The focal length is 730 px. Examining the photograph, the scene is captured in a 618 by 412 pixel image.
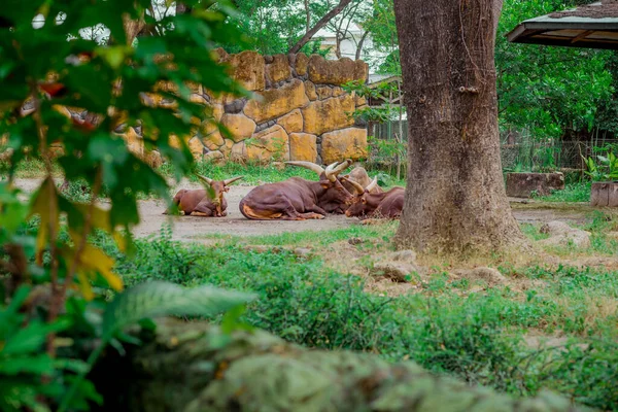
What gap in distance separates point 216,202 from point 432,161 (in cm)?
587

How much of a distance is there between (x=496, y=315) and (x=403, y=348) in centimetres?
118

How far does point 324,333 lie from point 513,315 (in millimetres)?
1606

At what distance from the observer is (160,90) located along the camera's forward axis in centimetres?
180

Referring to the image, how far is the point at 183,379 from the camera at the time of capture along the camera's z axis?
1.73 meters

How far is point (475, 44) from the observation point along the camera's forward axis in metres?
7.23

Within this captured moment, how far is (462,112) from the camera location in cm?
721

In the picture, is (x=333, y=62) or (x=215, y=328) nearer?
(x=215, y=328)

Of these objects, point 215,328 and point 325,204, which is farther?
point 325,204

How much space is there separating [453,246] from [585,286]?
1.62m

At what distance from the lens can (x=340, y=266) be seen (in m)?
6.39

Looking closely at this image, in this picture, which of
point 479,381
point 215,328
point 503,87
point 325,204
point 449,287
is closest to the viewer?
point 215,328

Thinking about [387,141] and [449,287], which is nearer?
[449,287]

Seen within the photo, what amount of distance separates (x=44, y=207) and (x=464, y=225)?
228 inches

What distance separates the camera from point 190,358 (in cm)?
175

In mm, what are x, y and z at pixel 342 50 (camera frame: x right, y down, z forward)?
(1802, -8342, 39031)

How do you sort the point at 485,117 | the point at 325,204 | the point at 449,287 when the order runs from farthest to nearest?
the point at 325,204
the point at 485,117
the point at 449,287

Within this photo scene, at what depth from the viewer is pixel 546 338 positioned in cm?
427

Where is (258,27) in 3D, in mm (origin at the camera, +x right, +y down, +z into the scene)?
(-1809, -6341, 25734)

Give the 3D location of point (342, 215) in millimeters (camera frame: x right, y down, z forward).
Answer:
(616, 180, 13336)

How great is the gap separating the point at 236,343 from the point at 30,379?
0.49 m

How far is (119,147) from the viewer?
166cm

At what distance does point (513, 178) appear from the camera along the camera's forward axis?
1550 centimetres
